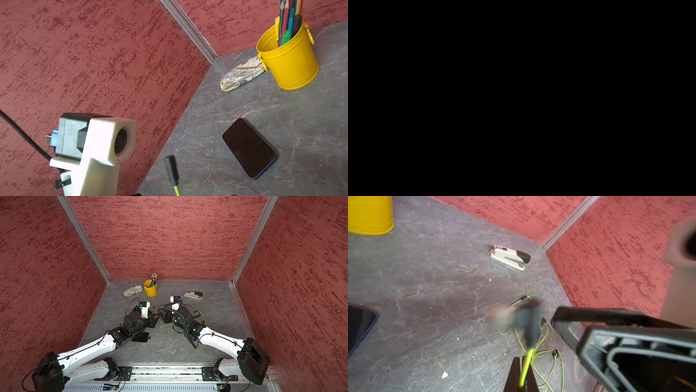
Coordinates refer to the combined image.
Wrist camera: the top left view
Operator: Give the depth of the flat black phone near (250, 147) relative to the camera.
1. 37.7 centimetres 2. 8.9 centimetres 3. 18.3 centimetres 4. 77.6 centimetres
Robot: 1
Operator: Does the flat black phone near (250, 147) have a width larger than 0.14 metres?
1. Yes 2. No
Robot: 2
